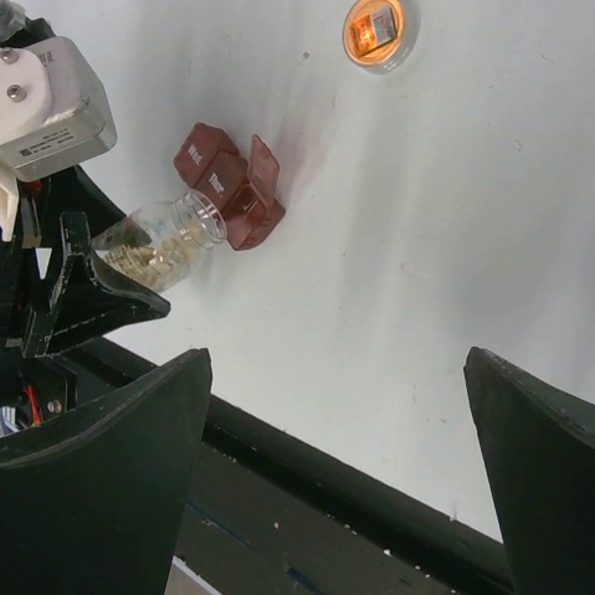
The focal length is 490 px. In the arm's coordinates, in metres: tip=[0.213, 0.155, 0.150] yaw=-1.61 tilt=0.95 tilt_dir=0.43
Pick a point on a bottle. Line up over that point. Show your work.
Bottle: at (157, 244)
Spot straight below the gripper: (472, 315)
Offset right in the image ≈ -0.163 m
Offset up in the image ≈ 0.041 m
Image right, in the arm's axes = (cos(yaw), sin(yaw)) = (cos(-1.61), sin(-1.61)) = (-0.039, -0.999)
Image up, in the arm's axes = (-sin(yaw), cos(yaw)) = (0.999, -0.039)
Move = offset right · image right + offset up · image up = -0.163 · (-0.039, -0.999) + 0.041 · (0.999, -0.039) = (0.047, 0.161) m
New position = tip + move = (0.213, 0.155) + (0.047, 0.161) = (0.260, 0.316) m
Distance to move = √(0.047² + 0.161²) = 0.168 m
Lined up already (within 0.02 m)? 0.168 ≥ 0.02, so no
